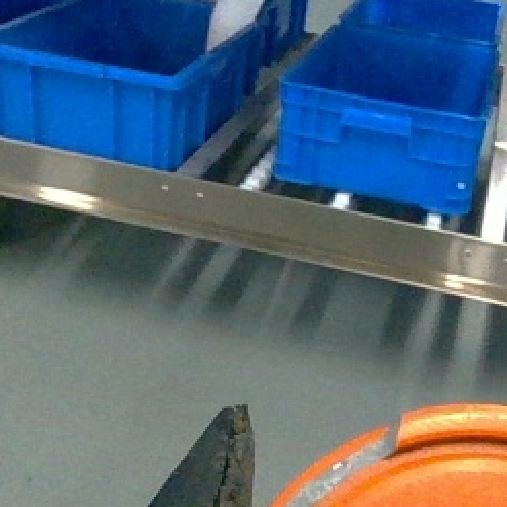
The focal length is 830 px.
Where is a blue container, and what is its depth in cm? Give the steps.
Location: (384, 105)
Endpoints: (281, 98), (486, 132)
Apparent span = √((486 - 281)² + (132 - 98)²) = 208 px
Actual span ≈ 30.9 cm
Depth = focal length · actual span / apparent span = 830 · 30.9 / 208 = 123.3 cm
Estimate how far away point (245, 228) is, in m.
1.265
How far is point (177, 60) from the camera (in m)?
1.665
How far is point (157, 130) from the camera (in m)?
1.239
